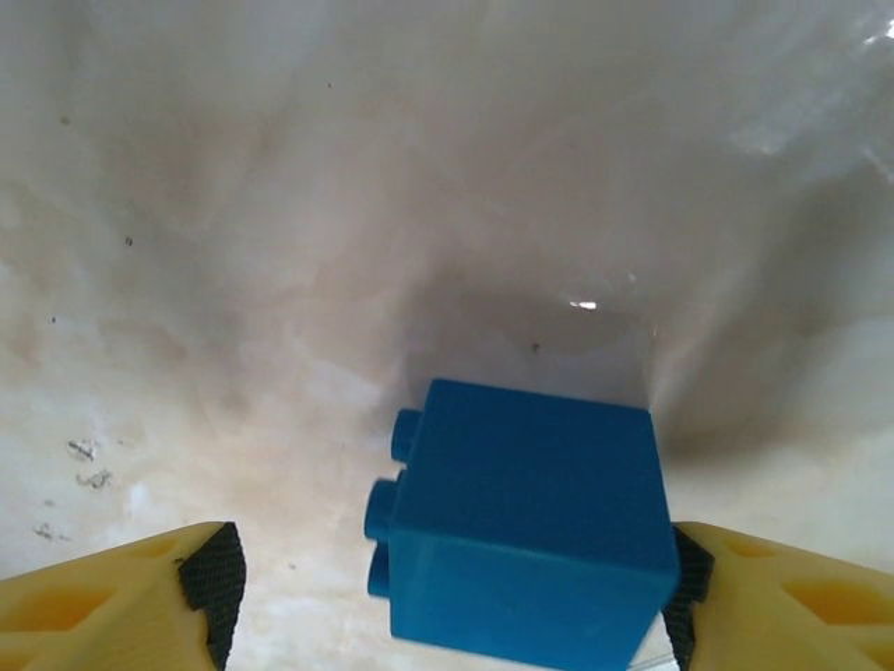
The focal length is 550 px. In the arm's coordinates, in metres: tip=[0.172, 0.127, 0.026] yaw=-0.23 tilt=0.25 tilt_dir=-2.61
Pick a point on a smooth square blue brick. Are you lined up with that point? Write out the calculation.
Smooth square blue brick: at (523, 531)
Spot straight below the gripper: (450, 549)
Offset right in the picture ≈ 0.011 m
Offset up in the picture ≈ 0.021 m
Picture right, in the arm's axes = (cos(yaw), sin(yaw)) = (cos(-0.23), sin(-0.23)) = (0.974, -0.228)
Picture up, in the arm's axes = (-sin(yaw), cos(yaw)) = (0.228, 0.974)
Move = offset right * picture right + offset up * picture up = 0.011 * (0.974, -0.228) + 0.021 * (0.228, 0.974) = (0.016, 0.018) m
Target = tip + move = (0.172, 0.127) + (0.016, 0.018) = (0.188, 0.145) m
Length of the move = sqrt(0.016^2 + 0.018^2) = 0.024 m
Lined up (within 0.02 m)? 0.024 >= 0.02, so no
